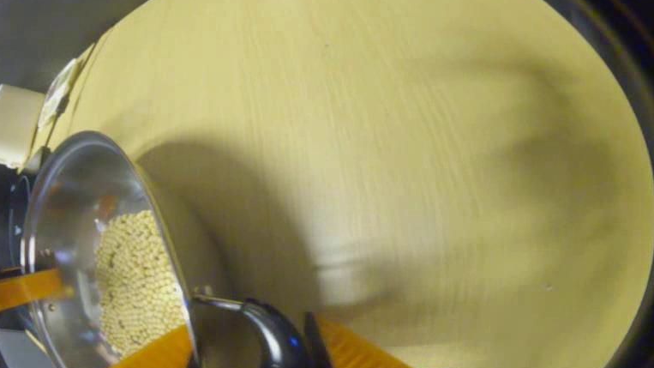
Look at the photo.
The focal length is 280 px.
Q1. the depth at the point at [277, 123]?
(1) 102mm (2) 59mm (3) 34mm (4) 175mm
A1. (4)

Q2. Give me the depth of the point at [275, 9].
(1) 200mm (2) 74mm (3) 330mm (4) 122mm
A2. (1)

Q3. Report the depth value at the point at [325, 272].
(1) 220mm (2) 148mm (3) 99mm (4) 67mm
A3. (2)

